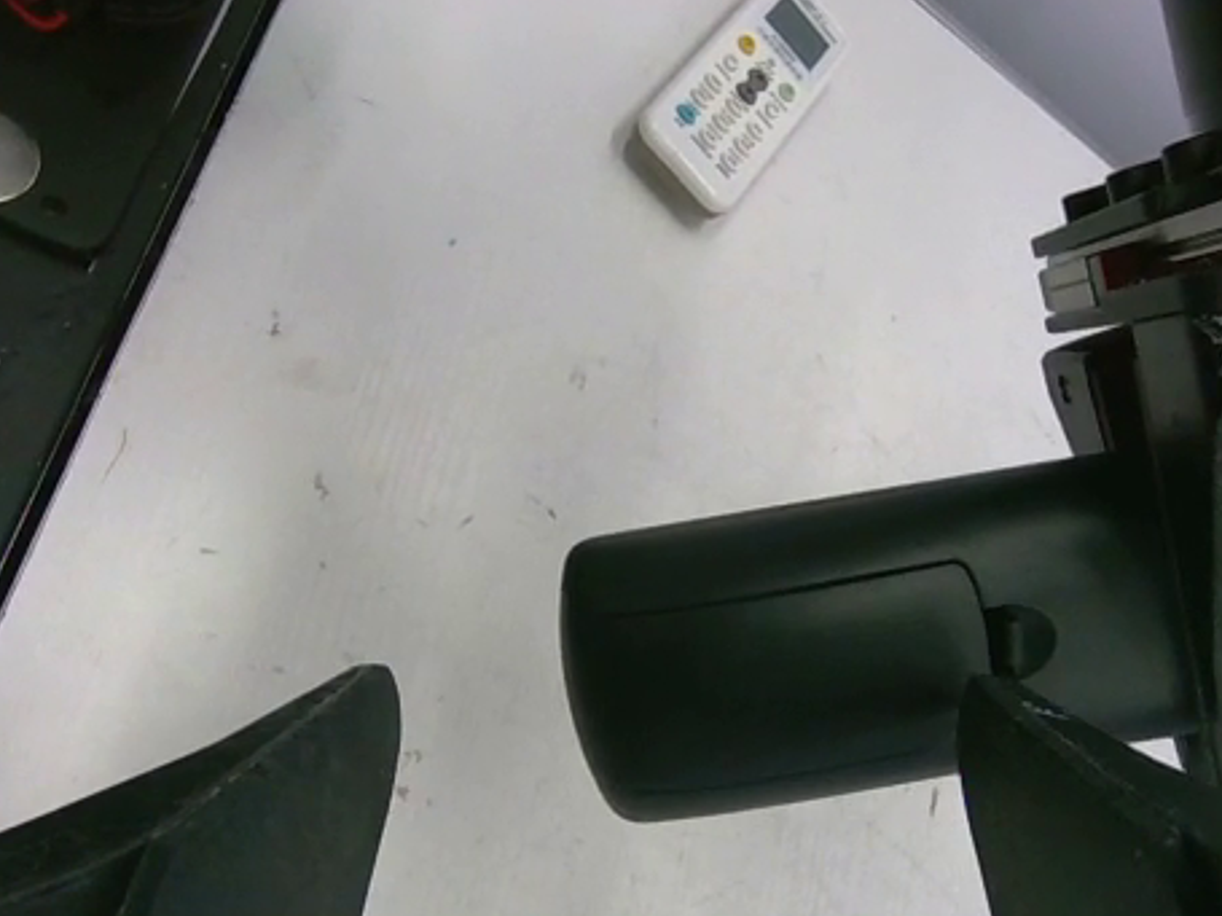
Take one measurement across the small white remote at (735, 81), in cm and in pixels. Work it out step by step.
Actual size ≈ 4.9 cm
Endpoints: (701, 50), (791, 131)
Size in the image = √((791 − 701)² + (131 − 50)²) = 121 px
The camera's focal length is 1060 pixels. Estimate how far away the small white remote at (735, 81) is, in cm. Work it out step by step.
Distance = focal length × actual size / size in the image = 1060 × 4.9 / 121 = 42.9 cm
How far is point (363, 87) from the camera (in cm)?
35.9
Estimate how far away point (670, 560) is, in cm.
15.3
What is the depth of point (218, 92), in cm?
33.0
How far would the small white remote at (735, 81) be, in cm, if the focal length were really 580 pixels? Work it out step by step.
Distance = focal length × actual size / size in the image = 580 × 4.9 / 121 = 23.5 cm
